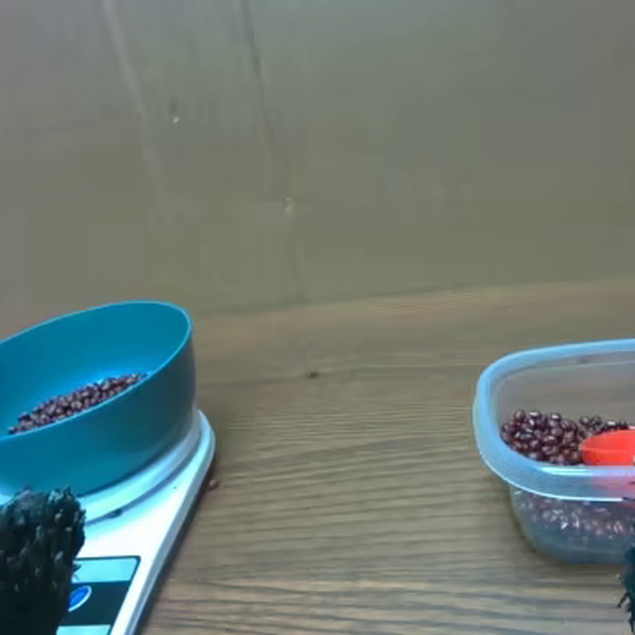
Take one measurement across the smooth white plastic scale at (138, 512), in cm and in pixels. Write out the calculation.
Physical size ~ 6.3 cm
Opposite edges: (80, 500), (176, 544)
Apparent size = sqrt((176 - 80)**2 + (544 - 500)**2) = 106 px
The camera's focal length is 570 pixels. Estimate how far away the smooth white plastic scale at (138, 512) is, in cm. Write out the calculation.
Distance from the camera = focal length * physical size / apparent size = 570 * 6.3 / 106 = 33.9 cm
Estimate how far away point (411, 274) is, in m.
0.628
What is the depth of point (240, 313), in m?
0.660
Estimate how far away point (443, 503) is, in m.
0.344
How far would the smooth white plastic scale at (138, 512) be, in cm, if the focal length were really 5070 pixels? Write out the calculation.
Distance from the camera = focal length * physical size / apparent size = 5070 * 6.3 / 106 = 301.3 cm
